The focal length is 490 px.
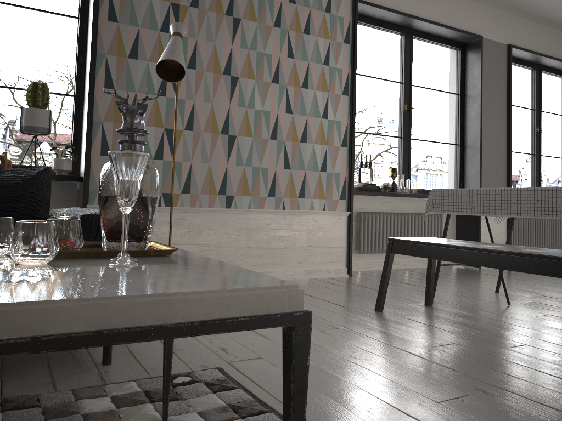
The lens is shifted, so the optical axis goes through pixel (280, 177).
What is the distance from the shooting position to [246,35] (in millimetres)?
4059

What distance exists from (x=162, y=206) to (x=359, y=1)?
2.68 meters

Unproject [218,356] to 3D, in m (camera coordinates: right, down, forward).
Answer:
(-0.26, 0.75, 2.02)

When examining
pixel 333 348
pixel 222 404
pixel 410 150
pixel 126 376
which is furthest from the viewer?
pixel 410 150

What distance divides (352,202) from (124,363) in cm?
293

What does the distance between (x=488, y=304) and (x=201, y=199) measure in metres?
2.22

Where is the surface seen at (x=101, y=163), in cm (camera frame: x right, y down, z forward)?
(-128, -10, 346)

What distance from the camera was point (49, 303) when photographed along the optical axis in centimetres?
62

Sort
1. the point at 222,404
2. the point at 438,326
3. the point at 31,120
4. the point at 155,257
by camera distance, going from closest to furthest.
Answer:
the point at 155,257 → the point at 222,404 → the point at 438,326 → the point at 31,120

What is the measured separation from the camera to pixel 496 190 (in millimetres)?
2999

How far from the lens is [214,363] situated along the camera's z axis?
1.93 meters

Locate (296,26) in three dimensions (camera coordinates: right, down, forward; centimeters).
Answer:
(13, -134, 430)

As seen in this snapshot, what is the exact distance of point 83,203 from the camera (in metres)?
3.35

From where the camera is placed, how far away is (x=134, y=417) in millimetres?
1391

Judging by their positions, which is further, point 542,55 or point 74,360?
point 542,55

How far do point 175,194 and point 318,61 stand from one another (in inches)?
70.6

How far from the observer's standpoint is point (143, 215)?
1.17m

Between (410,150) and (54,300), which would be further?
(410,150)

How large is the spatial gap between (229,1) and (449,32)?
263 cm

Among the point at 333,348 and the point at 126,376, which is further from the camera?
the point at 333,348

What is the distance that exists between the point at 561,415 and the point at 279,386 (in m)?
0.91

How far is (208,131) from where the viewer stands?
386 cm

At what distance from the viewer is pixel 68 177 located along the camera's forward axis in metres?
3.35
